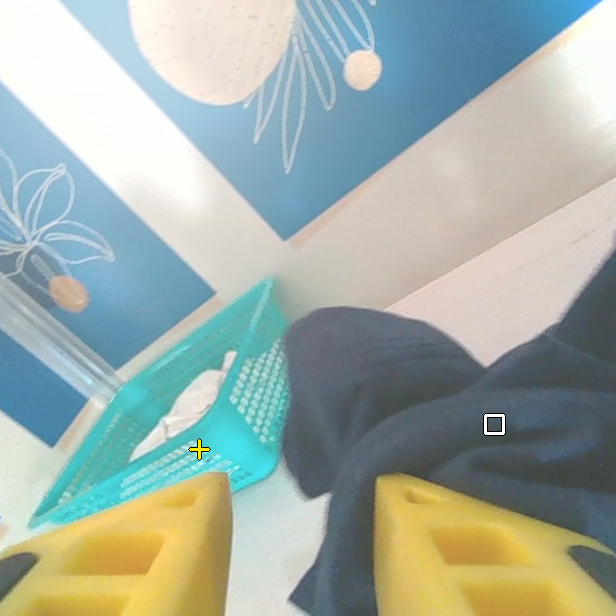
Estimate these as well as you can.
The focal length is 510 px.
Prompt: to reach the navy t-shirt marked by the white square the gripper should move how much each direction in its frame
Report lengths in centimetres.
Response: Measured from the fingertips in the gripper frame, the navy t-shirt marked by the white square lies 4 centimetres to the right, 1 centimetre up and 1 centimetre forward.

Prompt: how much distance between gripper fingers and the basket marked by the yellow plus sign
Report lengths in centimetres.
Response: Straight-line range from the fingertips to the basket marked by the yellow plus sign: 38 centimetres.

